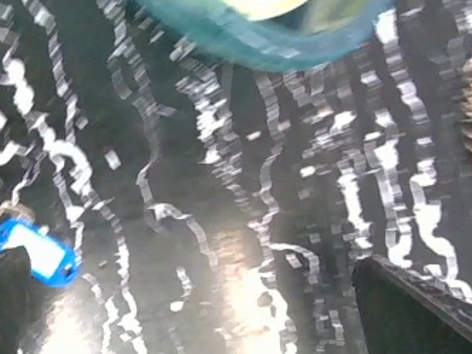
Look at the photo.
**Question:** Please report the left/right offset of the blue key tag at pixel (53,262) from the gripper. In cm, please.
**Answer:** 8.0 left

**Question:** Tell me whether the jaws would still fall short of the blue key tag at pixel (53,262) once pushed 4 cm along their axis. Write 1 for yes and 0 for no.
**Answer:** 1

